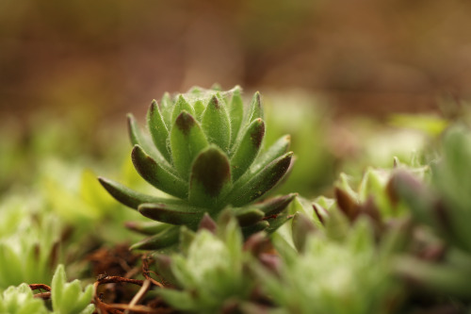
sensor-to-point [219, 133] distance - 5.1 inches
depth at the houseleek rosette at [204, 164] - 4.9 inches
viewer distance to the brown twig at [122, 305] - 5.1 inches
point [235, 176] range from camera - 5.3 inches
